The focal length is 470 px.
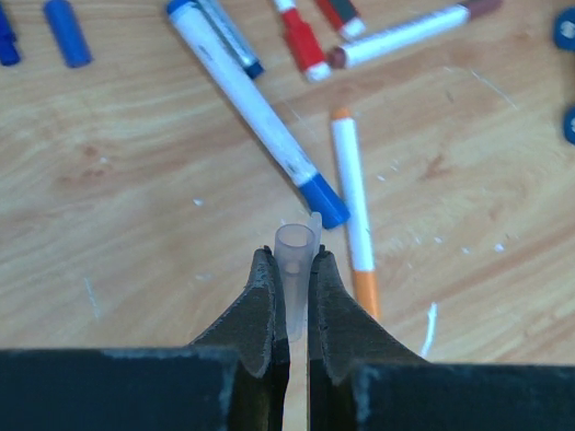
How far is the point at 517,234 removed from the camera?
30.8 centimetres

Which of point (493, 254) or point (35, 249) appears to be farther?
point (493, 254)

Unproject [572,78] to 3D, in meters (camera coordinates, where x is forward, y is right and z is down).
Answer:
(0.316, 0.197, -0.095)

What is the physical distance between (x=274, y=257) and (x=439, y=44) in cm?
21.7

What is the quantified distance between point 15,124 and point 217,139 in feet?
0.31

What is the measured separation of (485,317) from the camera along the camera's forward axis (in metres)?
0.30

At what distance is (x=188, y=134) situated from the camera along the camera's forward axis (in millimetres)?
249

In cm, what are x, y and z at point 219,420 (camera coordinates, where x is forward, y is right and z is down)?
(3.2, -0.5, 1.4)

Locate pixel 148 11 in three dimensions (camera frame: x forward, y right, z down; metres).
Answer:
(0.241, -0.071, -0.104)

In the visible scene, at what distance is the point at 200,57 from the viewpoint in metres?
0.24

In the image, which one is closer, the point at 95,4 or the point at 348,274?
the point at 95,4

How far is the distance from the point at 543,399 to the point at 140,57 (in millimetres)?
246

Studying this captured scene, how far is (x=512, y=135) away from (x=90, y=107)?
255mm

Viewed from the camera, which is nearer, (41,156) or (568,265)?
(41,156)

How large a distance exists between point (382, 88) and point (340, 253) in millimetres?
101

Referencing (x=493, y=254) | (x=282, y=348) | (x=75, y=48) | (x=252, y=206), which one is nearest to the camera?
(x=282, y=348)

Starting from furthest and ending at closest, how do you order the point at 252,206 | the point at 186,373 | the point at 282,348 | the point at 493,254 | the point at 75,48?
the point at 493,254 → the point at 252,206 → the point at 75,48 → the point at 282,348 → the point at 186,373

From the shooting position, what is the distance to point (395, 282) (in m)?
0.28

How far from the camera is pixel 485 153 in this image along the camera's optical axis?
0.30 meters

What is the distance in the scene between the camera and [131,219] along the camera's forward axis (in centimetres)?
24.3

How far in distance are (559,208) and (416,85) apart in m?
0.14

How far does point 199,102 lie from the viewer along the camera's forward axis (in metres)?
0.25

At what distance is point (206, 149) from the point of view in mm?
252
